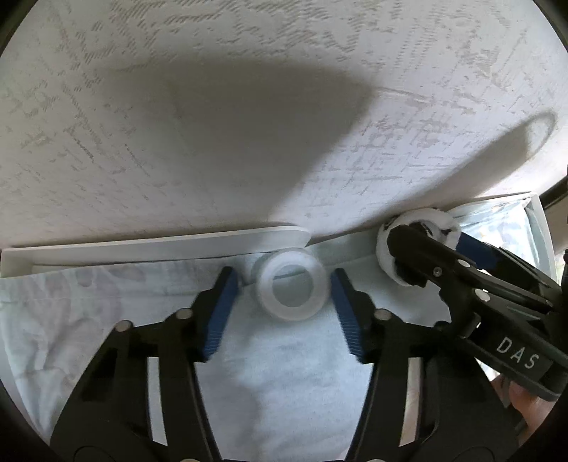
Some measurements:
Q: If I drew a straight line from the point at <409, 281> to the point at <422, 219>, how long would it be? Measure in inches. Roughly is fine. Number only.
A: 2
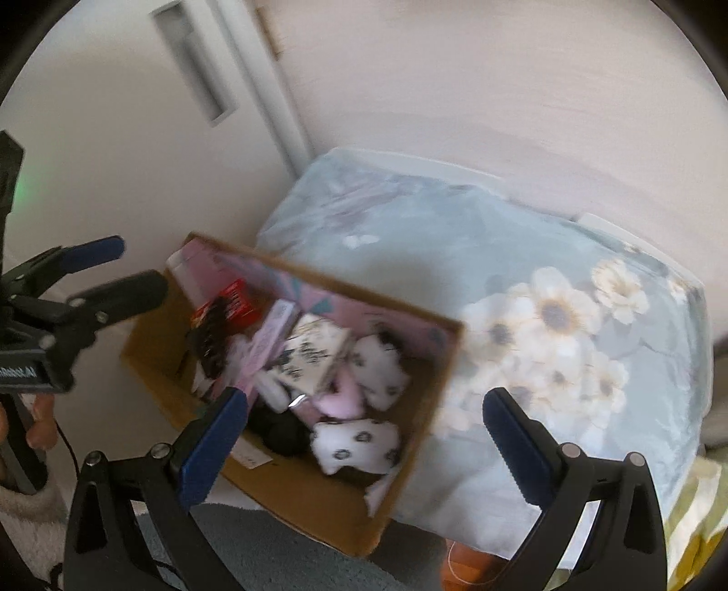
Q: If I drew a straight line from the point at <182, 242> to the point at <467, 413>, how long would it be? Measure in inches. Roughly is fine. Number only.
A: 15
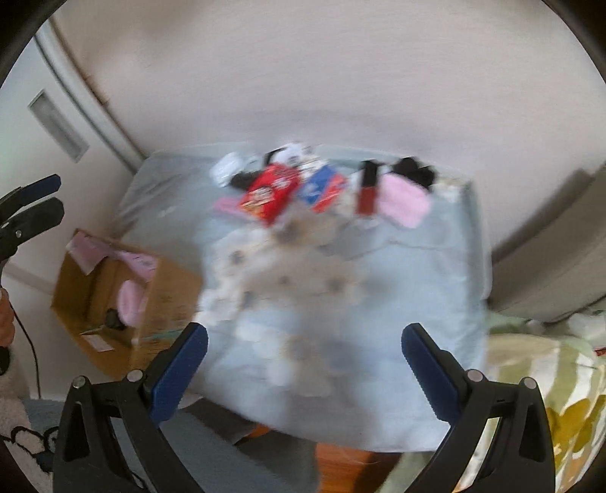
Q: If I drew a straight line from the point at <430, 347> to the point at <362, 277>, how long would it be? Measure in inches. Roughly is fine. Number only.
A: 8
